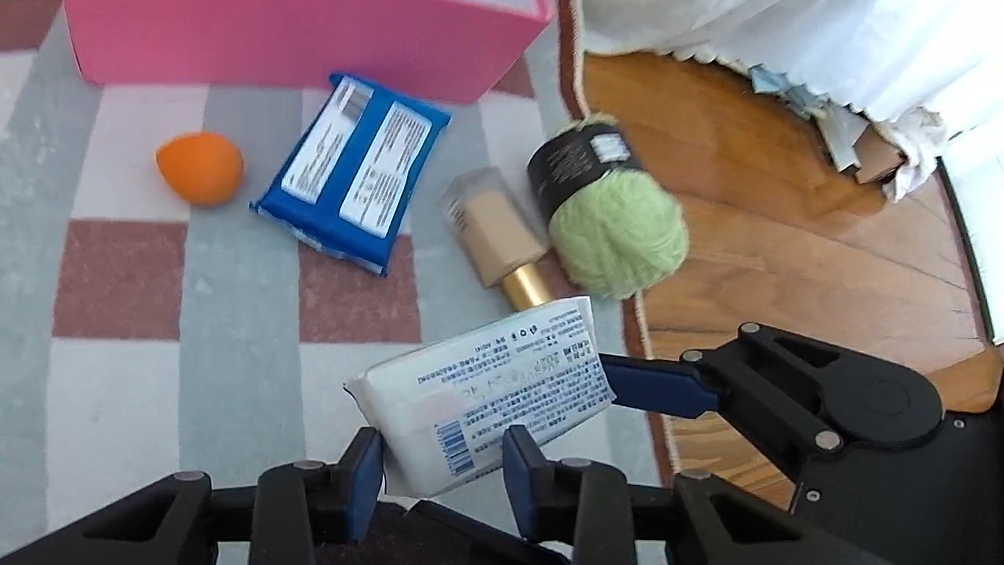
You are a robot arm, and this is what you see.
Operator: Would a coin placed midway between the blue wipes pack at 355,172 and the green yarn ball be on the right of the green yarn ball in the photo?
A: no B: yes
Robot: A
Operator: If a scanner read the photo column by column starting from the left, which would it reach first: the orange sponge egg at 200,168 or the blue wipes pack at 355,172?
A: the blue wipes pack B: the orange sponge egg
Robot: B
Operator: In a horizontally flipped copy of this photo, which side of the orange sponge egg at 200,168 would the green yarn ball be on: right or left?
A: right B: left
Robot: B
